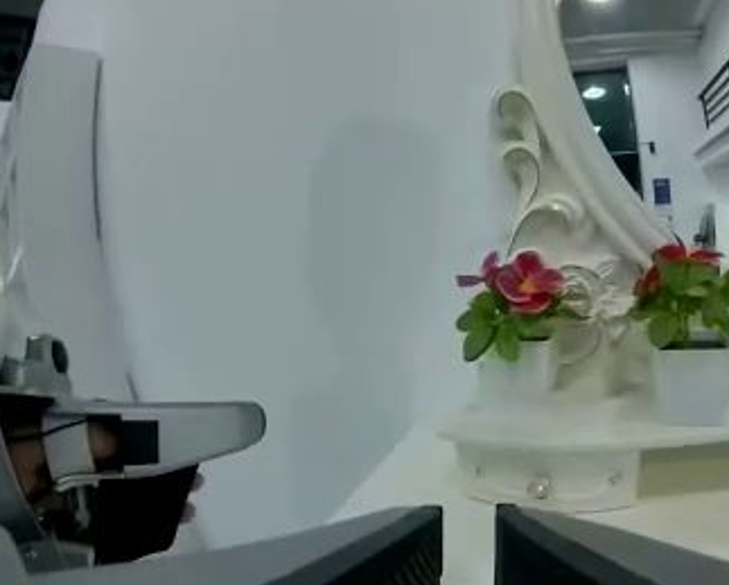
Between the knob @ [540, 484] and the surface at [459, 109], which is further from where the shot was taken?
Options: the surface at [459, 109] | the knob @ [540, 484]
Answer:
the surface at [459, 109]
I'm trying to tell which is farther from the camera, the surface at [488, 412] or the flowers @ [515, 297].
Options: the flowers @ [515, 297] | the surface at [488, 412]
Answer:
the surface at [488, 412]
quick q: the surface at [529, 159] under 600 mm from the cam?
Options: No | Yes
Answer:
Yes
